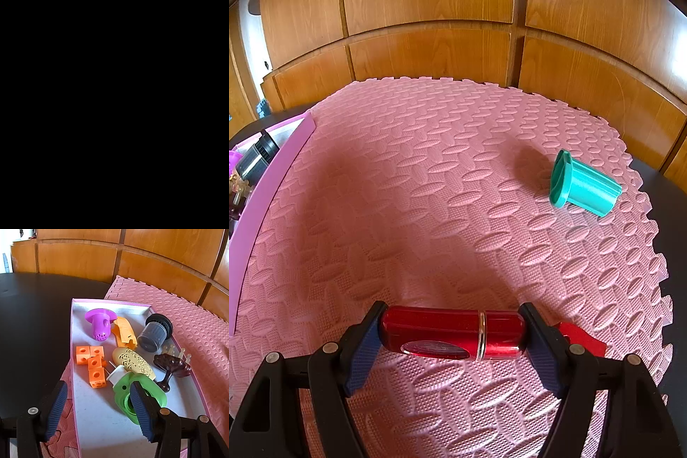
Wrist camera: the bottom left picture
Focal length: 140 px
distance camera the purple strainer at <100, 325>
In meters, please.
~0.230 meters.
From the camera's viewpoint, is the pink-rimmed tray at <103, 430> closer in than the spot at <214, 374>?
Yes.
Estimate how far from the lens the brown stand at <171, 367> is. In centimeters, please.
~18.5 centimeters.
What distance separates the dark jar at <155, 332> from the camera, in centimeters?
~23.0 centimeters.
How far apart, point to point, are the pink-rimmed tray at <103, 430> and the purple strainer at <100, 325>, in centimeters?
~16.0 centimeters.
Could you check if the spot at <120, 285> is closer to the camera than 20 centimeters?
No.
